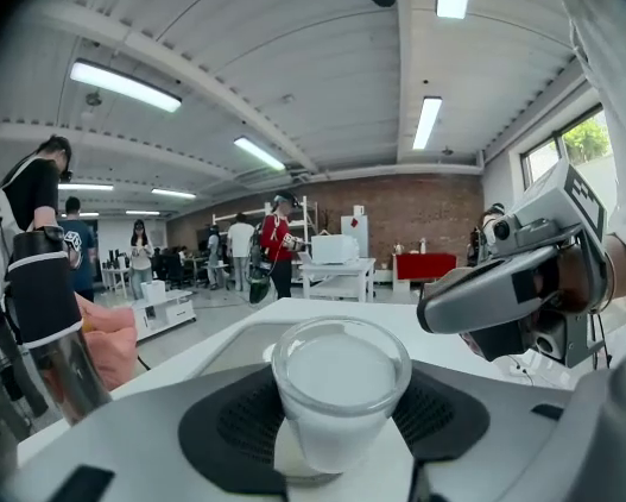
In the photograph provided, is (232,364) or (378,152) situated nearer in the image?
(232,364)

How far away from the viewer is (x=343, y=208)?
165.78 inches

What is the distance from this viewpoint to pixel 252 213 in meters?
4.584

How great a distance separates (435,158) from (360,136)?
6.230 feet

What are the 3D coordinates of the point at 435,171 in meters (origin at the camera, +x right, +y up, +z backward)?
(2.505, 1.744, -3.150)

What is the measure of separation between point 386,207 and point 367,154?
4.100 feet

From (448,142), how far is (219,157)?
15.065 ft

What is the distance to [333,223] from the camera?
431.8 centimetres

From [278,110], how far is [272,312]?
2.857 meters

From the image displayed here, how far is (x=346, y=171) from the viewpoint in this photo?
372.2cm

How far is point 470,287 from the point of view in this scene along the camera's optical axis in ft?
0.264

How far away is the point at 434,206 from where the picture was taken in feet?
11.162

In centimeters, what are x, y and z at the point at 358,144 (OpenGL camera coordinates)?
(82.9, 210.8, -322.9)

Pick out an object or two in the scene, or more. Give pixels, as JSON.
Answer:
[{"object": "cup", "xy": [340, 384]}]

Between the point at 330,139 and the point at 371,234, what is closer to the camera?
the point at 330,139

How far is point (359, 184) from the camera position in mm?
4057

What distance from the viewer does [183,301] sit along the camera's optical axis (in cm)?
220.4
